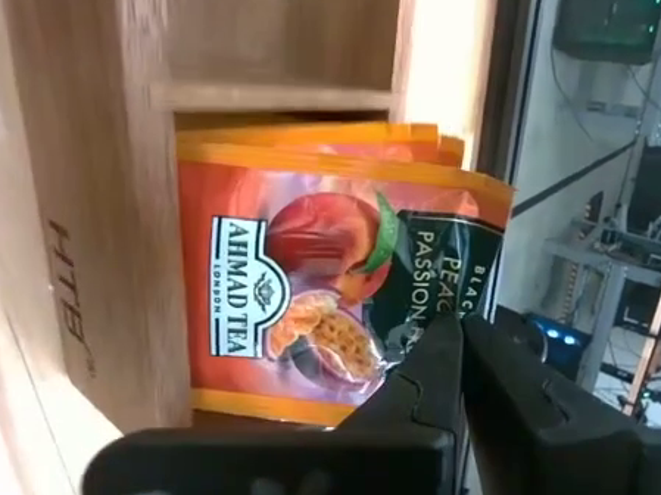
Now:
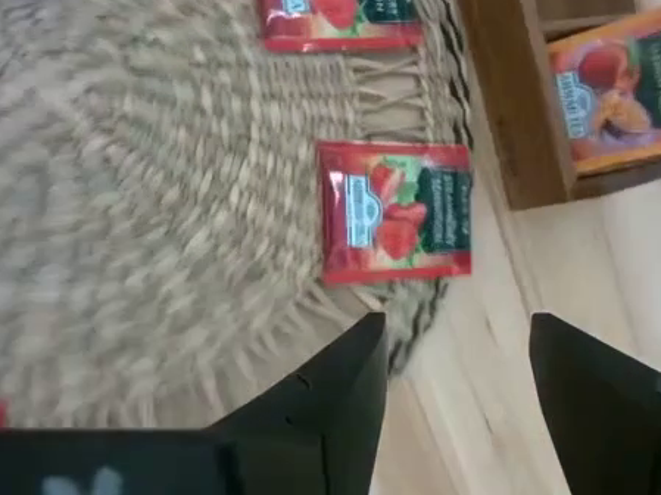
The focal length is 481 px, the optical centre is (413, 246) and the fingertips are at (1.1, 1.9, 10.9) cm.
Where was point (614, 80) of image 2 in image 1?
[336, 274]
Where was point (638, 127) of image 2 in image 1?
[354, 371]
